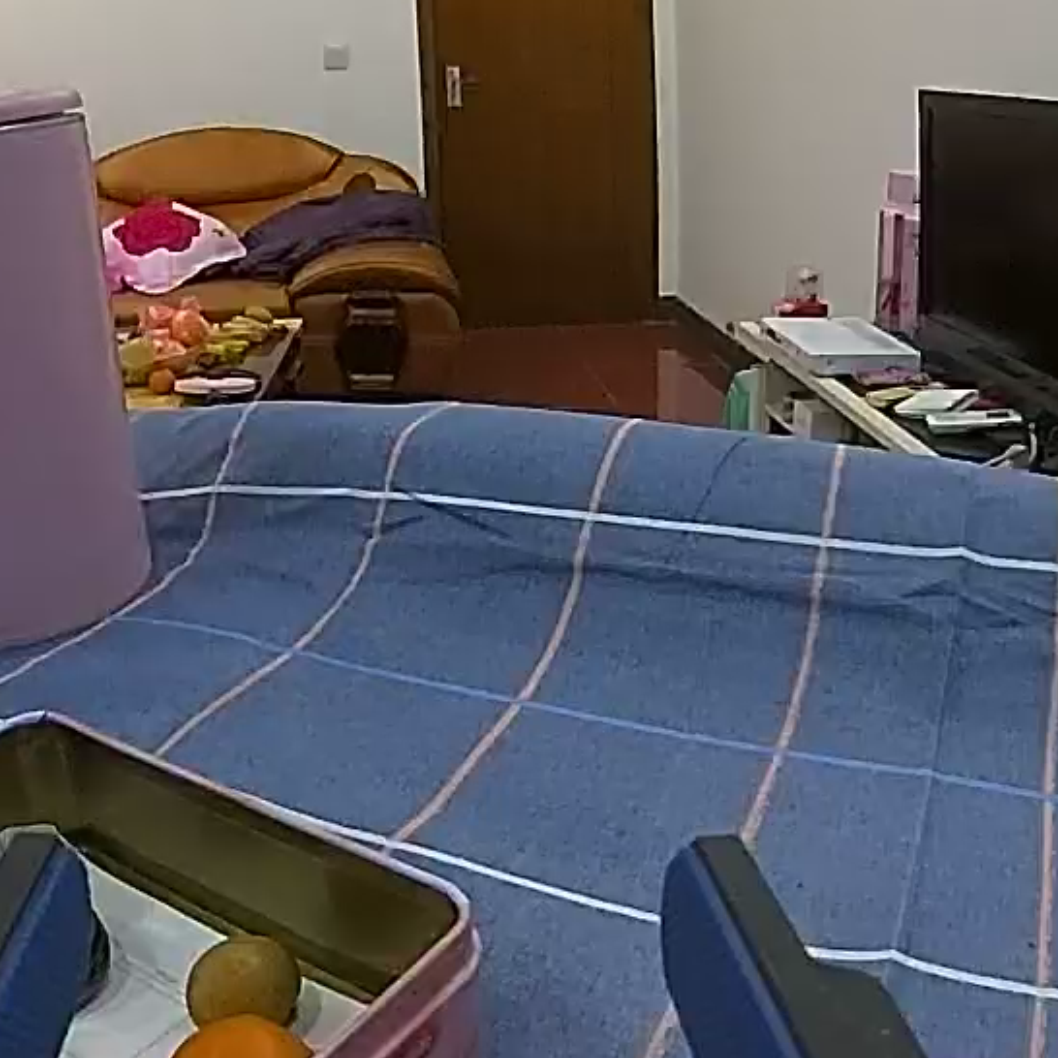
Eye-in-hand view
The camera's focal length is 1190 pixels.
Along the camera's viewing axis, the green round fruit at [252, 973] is 251 millimetres out.
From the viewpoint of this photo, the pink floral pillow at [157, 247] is 3500 millimetres away.
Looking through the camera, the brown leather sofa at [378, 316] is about 3344 millimetres away.
